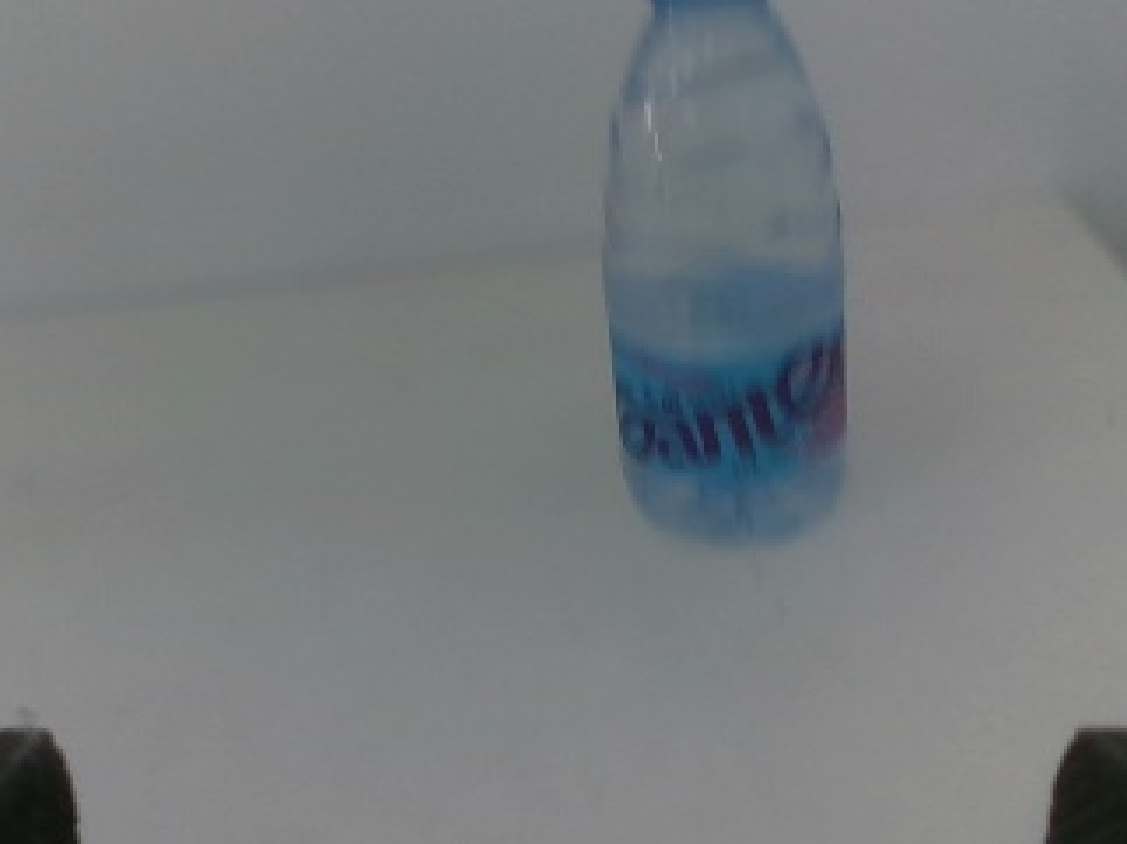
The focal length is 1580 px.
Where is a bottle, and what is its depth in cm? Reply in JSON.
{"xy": [722, 253], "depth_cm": 39.9}
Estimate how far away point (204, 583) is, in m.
0.460
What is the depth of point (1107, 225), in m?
0.633
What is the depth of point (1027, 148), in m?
0.616
